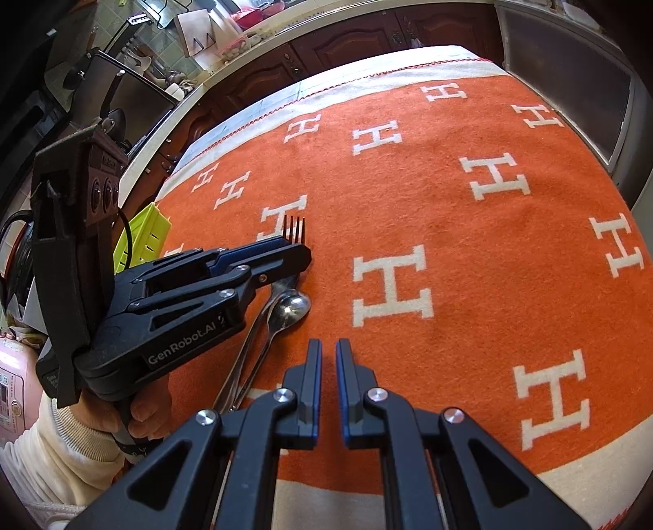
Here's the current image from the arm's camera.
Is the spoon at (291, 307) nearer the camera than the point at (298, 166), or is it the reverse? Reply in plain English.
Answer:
In the depth comparison of the spoon at (291, 307) and the point at (298, 166), the closer one is the spoon at (291, 307).
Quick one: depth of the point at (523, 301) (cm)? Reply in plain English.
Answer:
The point at (523, 301) lies at roughly 10.2 centimetres from the camera.
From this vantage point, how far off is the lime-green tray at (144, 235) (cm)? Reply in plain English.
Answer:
The lime-green tray at (144, 235) is at a depth of 26.7 centimetres.
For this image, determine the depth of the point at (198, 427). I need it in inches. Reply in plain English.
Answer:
From the lens, the point at (198, 427) is about 2.3 inches away.
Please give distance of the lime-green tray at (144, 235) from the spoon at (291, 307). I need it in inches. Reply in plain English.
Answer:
In the real scene, the lime-green tray at (144, 235) and the spoon at (291, 307) are separated by 10.3 inches, point to point.
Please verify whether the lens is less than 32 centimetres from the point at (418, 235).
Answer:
Yep.
